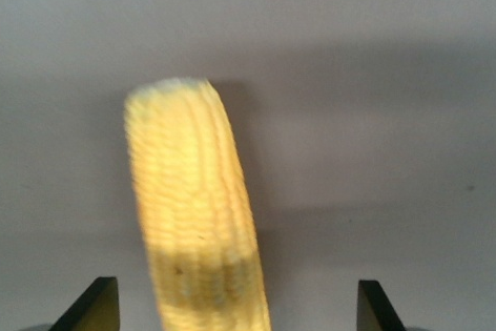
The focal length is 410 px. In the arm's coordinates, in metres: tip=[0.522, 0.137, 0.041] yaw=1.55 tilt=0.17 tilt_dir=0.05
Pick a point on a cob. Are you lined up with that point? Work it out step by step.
Cob: at (201, 234)
Going straight down, the gripper lands at: (242, 275)
Error right in the picture ≈ -0.016 m
Error up in the picture ≈ 0.021 m
Picture right, in the arm's axes = (cos(yaw), sin(yaw)) = (cos(1.55), sin(1.55)) = (0.021, 1.000)
Picture up, in the arm's axes = (-sin(yaw), cos(yaw)) = (-1.000, 0.021)
Move = error right * picture right + error up * picture up = -0.016 * (0.021, 1.000) + 0.021 * (-1.000, 0.021) = (-0.021, -0.016) m
Goal = tip + move = (0.522, 0.137) + (-0.021, -0.016) = (0.501, 0.121) m
Length of the move = sqrt((-0.021)^2 + (-0.016)^2) = 0.026 m
Lined up (within 0.02 m)? 0.026 >= 0.02, so no
